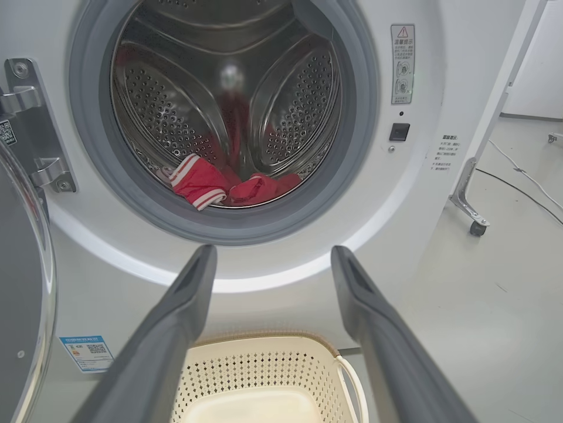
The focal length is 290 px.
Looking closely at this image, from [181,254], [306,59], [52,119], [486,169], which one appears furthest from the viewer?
[486,169]

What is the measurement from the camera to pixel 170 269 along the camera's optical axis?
0.40 meters

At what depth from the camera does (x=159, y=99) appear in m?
0.61

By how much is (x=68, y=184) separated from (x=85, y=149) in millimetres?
47

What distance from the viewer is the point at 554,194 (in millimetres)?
1332

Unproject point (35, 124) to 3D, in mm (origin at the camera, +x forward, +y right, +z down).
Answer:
(269, -238, -85)

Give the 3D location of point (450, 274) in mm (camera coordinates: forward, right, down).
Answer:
(818, 495, 184)

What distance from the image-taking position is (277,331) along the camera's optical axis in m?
0.47

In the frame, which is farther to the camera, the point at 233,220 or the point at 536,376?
the point at 536,376

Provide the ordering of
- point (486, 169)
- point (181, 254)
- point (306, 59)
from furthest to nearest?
point (486, 169)
point (306, 59)
point (181, 254)

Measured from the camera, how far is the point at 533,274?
2.742 ft

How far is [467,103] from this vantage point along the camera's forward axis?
31.5cm

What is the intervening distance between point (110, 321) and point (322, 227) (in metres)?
0.34

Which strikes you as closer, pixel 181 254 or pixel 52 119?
pixel 52 119

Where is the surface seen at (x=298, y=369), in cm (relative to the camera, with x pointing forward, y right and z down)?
(47.6, 2.9, 27.4)

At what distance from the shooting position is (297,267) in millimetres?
423

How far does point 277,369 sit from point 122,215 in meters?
0.35

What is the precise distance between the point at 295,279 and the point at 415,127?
25.5 centimetres

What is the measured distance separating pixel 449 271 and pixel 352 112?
28.10 inches

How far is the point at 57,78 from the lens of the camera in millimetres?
264

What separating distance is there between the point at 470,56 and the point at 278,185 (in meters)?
0.28

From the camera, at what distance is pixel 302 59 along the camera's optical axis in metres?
0.54
